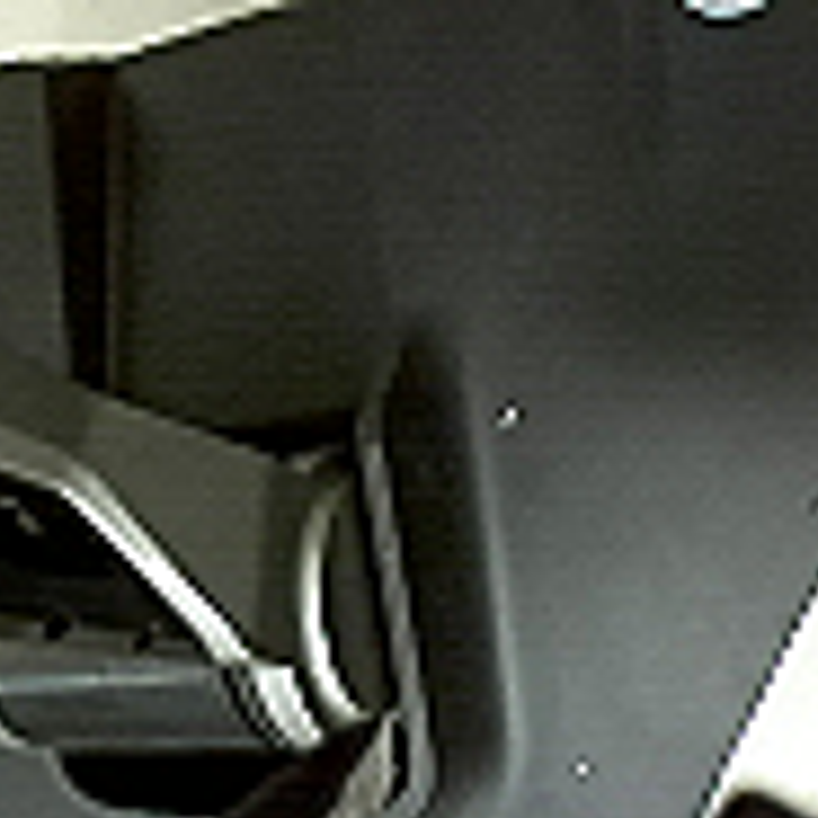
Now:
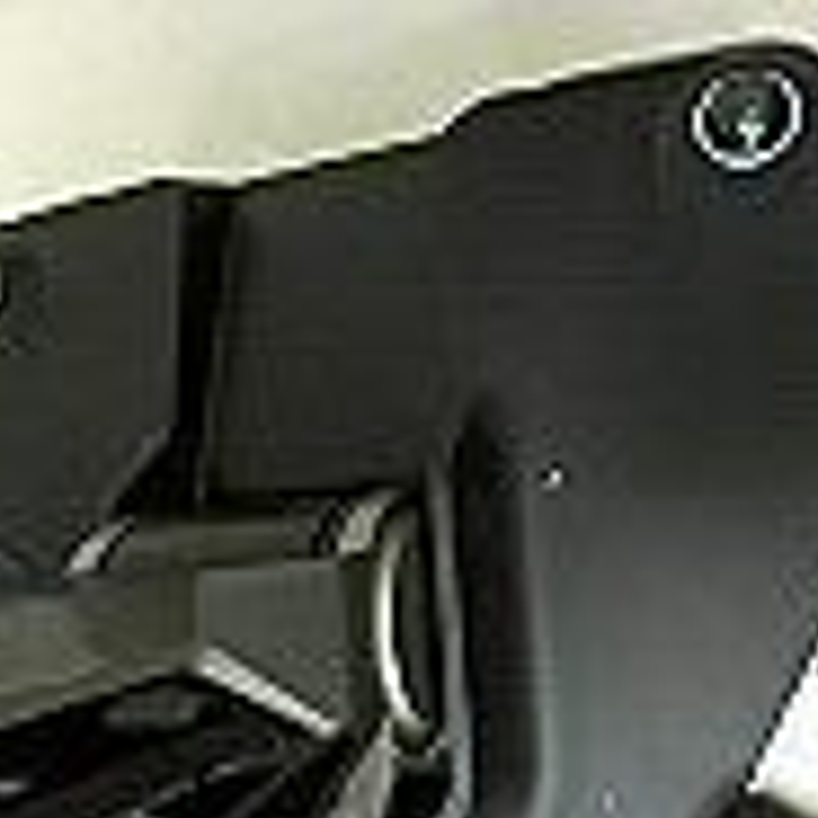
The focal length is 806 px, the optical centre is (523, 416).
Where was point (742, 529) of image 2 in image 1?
[729, 469]
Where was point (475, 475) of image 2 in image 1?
[419, 418]
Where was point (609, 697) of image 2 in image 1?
[583, 662]
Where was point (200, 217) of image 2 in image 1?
[72, 102]
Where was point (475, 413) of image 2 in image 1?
[412, 343]
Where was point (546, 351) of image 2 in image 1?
[493, 264]
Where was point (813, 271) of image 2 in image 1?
[814, 150]
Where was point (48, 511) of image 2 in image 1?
out of view
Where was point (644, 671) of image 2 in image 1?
[622, 632]
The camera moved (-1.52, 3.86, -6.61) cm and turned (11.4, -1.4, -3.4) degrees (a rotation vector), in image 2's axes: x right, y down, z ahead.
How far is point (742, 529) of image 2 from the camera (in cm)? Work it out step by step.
In image 1: (729, 469)
Lens distortion: small
Without the rotation = (729, 469) rotated by (-11.4, 1.4, 3.4) degrees = (749, 649)
Parallax in y = 649 - 529 = 120 px
Pixels from centre = 649 - 416 = 233 px
Depth = (focal length * move down - pixels from centre * move ahead) / parallax = (806 * 3.86 - 233 * (-6.61)) / 120 = (3111.16 - (-1540.13)) / 120 = 4651.29 / 120 = 38.8 cm
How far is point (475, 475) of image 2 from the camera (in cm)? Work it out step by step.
In image 1: (419, 418)
Lens distortion: small
Without the rotation = (419, 418) rotated by (-11.4, 1.4, 3.4) degrees = (432, 575)
Parallax in y = 575 - 475 = 100 px
Pixels from centre = 575 - 416 = 159 px
Depth = (focal length * move down - pixels from centre * move ahead) / parallax = (806 * 3.86 - 159 * (-6.61)) / 100 = (3111.16 - (-1050.99)) / 100 = 4162.15 / 100 = 41.6 cm
